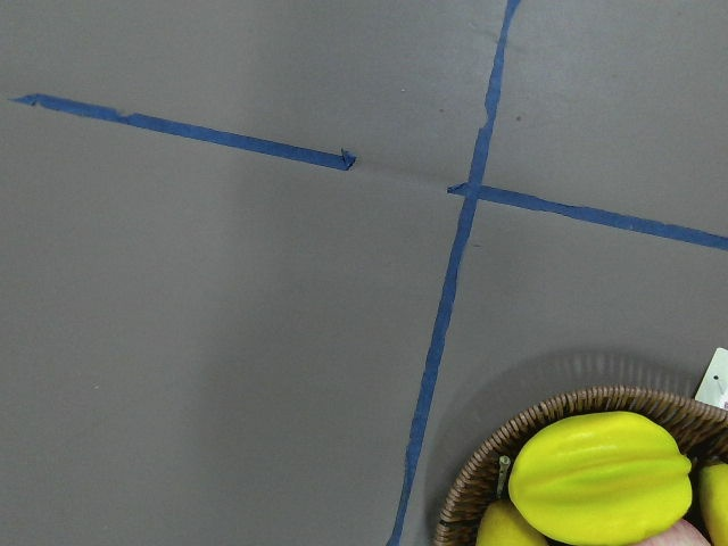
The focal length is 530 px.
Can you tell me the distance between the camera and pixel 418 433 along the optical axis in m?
0.364

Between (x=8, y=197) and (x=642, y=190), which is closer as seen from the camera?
(x=642, y=190)

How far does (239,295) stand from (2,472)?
0.217m

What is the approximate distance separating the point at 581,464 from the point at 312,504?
0.182m

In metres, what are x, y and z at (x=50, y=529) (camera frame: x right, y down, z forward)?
(-0.227, 0.186, 0.377)

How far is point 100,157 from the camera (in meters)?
0.389

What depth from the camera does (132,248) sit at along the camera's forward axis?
38.4cm

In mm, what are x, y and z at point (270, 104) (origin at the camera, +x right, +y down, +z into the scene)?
(-69, -122, 383)

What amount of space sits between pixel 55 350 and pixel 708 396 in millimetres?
456

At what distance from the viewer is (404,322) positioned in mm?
369

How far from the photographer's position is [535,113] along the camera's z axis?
0.372 m

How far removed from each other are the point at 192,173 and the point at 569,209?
270mm

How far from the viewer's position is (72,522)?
1.234 ft

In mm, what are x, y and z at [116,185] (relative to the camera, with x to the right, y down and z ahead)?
(-183, -63, 387)

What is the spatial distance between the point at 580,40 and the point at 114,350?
40.1cm

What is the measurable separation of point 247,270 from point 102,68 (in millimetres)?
188

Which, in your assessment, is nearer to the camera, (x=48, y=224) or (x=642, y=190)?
(x=642, y=190)

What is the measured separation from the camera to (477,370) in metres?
0.364

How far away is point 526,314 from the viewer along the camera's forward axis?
14.34 inches

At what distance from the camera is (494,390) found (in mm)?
363
